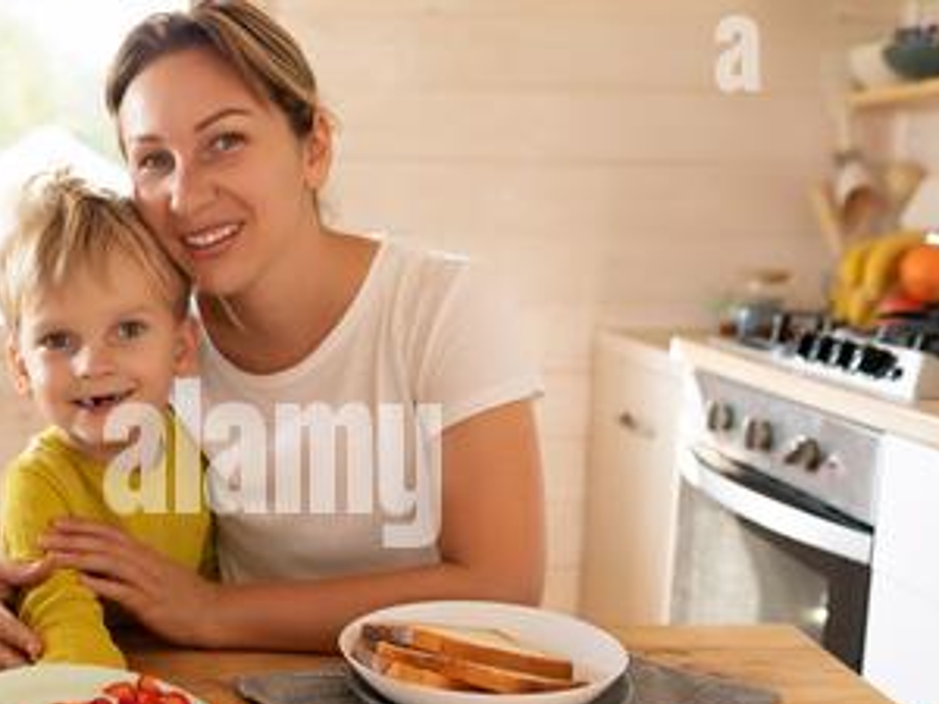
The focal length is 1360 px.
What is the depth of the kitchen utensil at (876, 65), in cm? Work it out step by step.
Edges: (860, 44), (879, 87)
True size: about 9.3 cm
Size in the image = sqrt((879 - 860)^2 + (87 - 44)^2) = 47 px
Distance = focal length * true size / size in the image = 1360 * 9.3 / 47 = 269.1 cm
